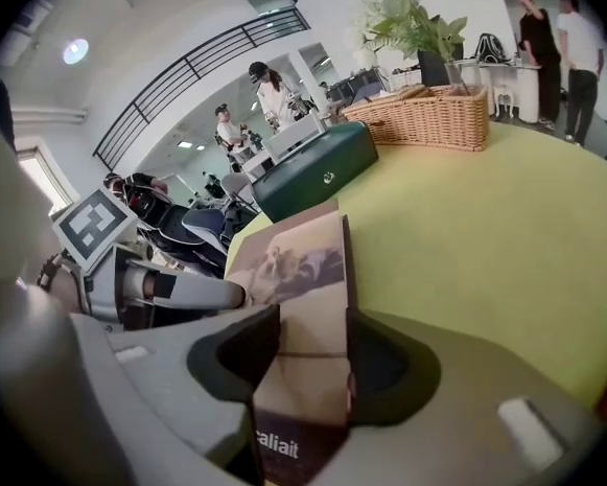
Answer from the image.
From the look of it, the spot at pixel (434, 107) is 15.1 centimeters from the camera.
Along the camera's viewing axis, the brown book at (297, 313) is 11.0 centimeters out.
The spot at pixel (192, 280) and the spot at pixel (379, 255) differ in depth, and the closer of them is the spot at pixel (192, 280).
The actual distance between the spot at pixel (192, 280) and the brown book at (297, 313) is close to 8.5 centimeters.
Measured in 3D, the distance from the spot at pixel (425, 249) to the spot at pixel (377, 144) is 30.3 centimeters.
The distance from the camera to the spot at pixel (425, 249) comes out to 13.7 centimeters.
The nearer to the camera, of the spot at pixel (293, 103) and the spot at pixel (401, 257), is the spot at pixel (401, 257).
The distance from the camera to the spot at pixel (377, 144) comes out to 31.3 centimeters.
